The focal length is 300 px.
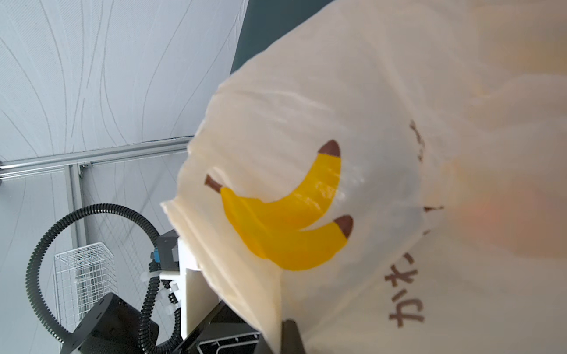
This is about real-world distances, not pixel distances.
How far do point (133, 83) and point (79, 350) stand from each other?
0.539m

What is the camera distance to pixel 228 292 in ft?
0.332

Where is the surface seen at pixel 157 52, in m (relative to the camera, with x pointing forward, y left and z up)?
(0.598, 0.262, 0.244)

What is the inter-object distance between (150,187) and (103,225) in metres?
0.152

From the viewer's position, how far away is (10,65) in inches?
19.71

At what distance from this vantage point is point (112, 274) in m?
0.720

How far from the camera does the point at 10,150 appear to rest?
69.2cm

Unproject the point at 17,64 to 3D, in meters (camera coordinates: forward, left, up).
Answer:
(0.503, 0.476, 0.189)

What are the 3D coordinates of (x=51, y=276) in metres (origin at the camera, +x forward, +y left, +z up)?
(0.670, 0.544, -0.217)

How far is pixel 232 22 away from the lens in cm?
60.0

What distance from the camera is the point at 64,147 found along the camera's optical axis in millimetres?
754

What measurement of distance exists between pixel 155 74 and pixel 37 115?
0.272m

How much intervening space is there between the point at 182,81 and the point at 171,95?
51mm

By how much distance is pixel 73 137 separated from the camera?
2.397 feet

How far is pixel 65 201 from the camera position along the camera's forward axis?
747 millimetres

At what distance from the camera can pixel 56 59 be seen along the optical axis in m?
0.525

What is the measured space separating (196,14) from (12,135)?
51.0 centimetres

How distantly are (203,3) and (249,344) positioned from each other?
539 mm

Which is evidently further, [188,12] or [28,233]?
[28,233]
